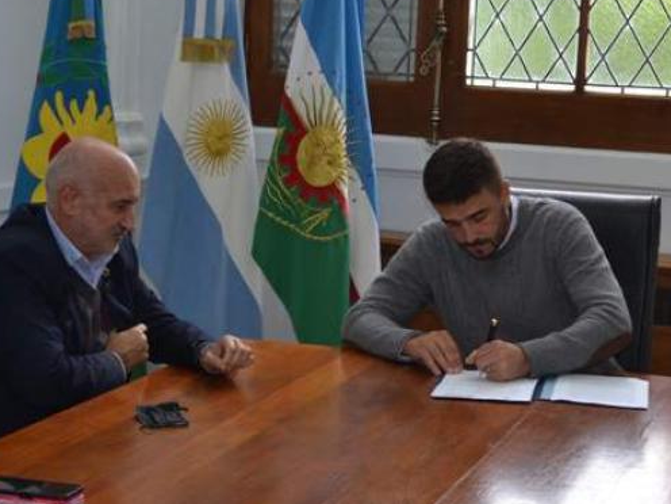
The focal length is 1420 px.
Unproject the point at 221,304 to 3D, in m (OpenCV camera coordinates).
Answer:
(-0.37, 0.17, 4.59)

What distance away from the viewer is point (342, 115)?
459 centimetres

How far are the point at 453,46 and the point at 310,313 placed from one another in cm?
114

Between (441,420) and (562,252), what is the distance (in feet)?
2.50

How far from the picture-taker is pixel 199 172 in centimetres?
458

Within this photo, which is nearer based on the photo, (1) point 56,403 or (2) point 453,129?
(1) point 56,403

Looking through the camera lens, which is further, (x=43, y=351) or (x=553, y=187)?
(x=553, y=187)

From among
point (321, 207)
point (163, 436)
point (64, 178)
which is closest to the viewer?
point (163, 436)

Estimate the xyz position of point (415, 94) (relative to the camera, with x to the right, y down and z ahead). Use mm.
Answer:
(289, -567, 5090)

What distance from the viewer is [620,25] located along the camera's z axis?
16.0ft

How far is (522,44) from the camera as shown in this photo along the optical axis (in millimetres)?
4982

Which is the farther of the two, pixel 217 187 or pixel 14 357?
pixel 217 187

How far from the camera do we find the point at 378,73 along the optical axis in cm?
516

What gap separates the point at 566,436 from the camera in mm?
2567

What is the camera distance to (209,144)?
4.59 meters

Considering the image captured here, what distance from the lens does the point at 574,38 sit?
4.91 m

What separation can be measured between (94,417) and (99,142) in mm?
738

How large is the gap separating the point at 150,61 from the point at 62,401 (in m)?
2.58

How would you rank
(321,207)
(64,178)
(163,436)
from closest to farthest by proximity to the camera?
(163,436), (64,178), (321,207)

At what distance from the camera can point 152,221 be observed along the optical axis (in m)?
4.59

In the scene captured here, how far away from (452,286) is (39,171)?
1363mm

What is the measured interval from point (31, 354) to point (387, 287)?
0.94m

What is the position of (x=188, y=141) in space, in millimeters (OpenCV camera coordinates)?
(-470, -354, 4578)
